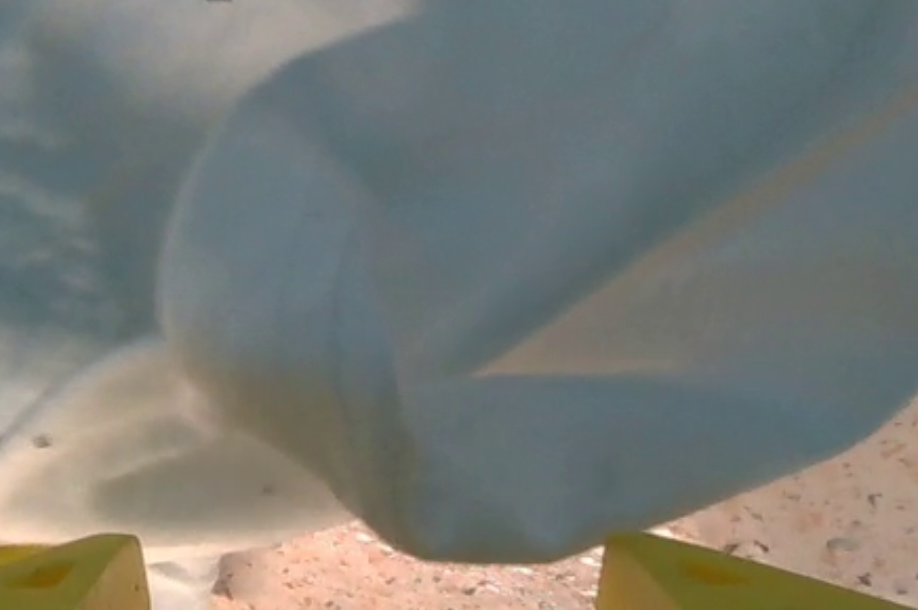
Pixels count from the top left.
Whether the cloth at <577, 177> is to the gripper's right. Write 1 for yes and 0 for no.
1
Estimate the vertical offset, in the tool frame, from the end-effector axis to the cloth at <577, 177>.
1.1 inches up
